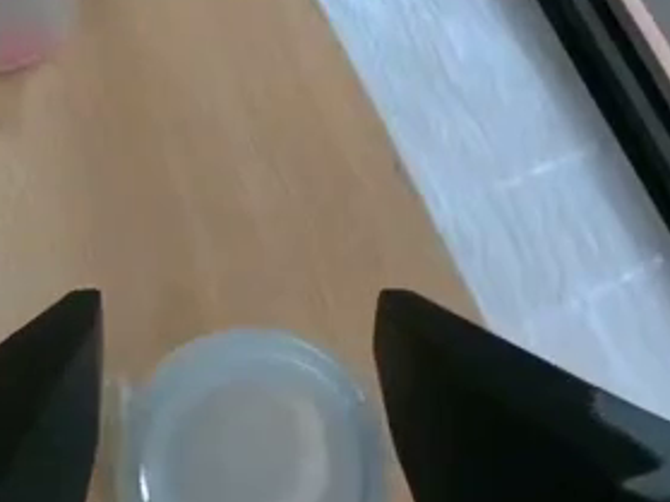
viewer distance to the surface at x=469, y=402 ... 9.0 cm
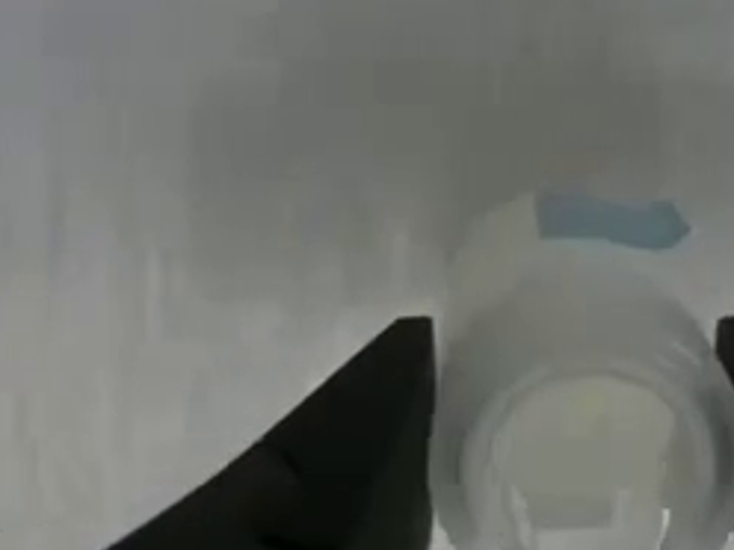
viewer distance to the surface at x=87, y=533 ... 16.9 cm
